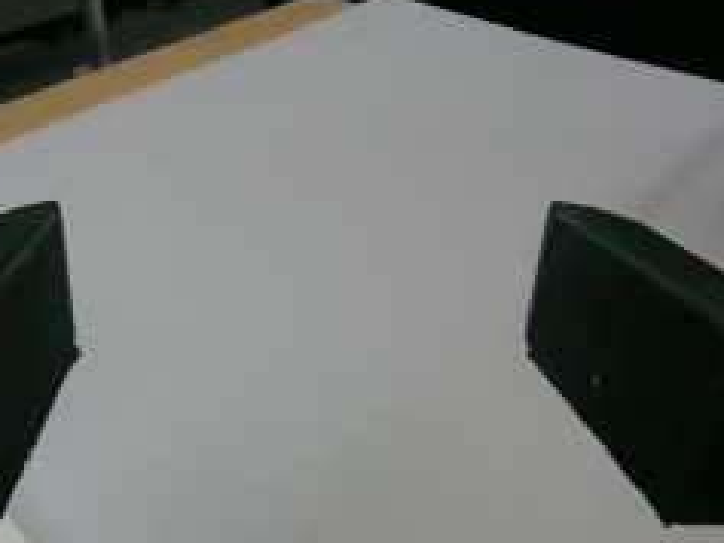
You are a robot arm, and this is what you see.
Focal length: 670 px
The surface at 398,416 has a depth from the camera of 0.297m.
The depth of the surface at 169,340 is 0.317m.
As far as I can tell, the surface at 322,483 is 0.266m from the camera.
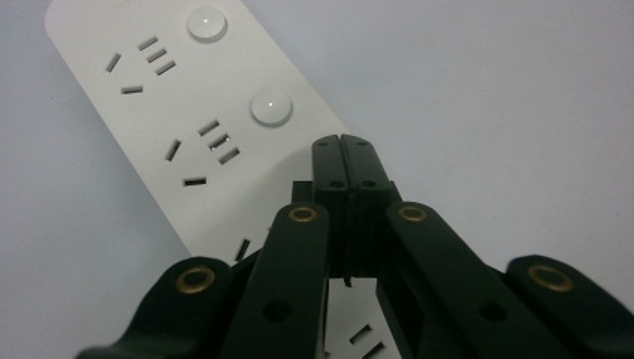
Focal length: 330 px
The surface at 69,102 has a depth from the camera of 0.150m.
The depth of the surface at 507,156 is 0.146m.
As far as I can tell, the surface at 353,126 is 0.149m from the camera.
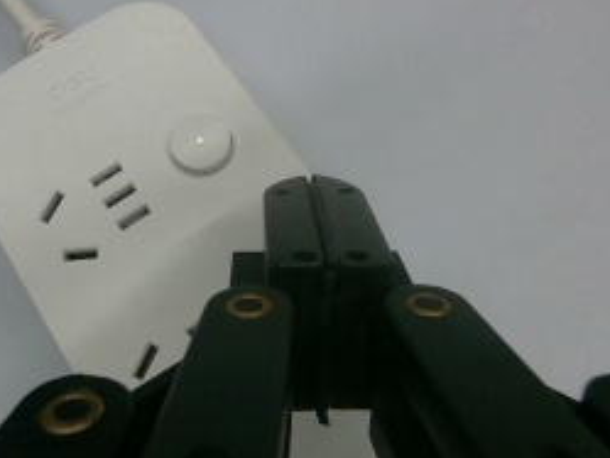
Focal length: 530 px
The surface at 390,69 has a depth from the camera of 0.170m.
The depth of the surface at 292,231 is 0.091m.
As far as I can tell, the surface at 170,150 is 0.126m from the camera.
